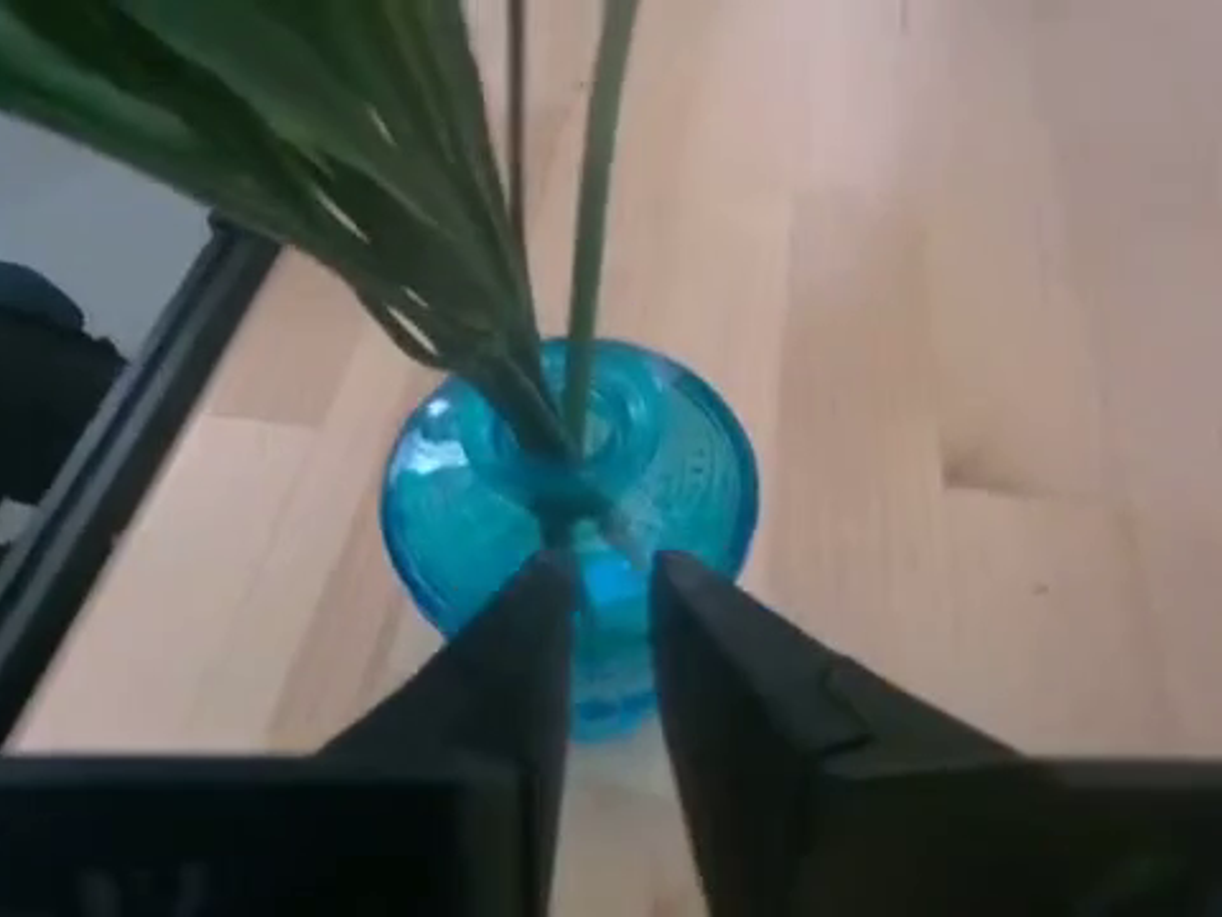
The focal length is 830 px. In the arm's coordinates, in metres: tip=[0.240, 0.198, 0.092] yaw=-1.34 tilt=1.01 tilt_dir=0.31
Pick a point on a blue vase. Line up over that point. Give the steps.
Blue vase: at (668, 462)
Spot straight below the gripper: (626, 658)
Error right in the image ≈ 0.009 m
Error up in the image ≈ 0.027 m
Image right, in the arm's axes = (cos(yaw), sin(yaw)) = (cos(-1.34), sin(-1.34)) = (0.229, -0.973)
Image up, in the arm's axes = (-sin(yaw), cos(yaw)) = (0.973, 0.229)
Move = error right * image right + error up * image up = 0.009 * (0.229, -0.973) + 0.027 * (0.973, 0.229) = (0.028, -0.003) m
Goal = tip + move = (0.240, 0.198) + (0.028, -0.003) = (0.268, 0.195) m
Length of the move = sqrt(0.028^2 + (-0.003)^2) = 0.028 m
Lined up already (within 0.02 m)? 0.028 >= 0.02, so no
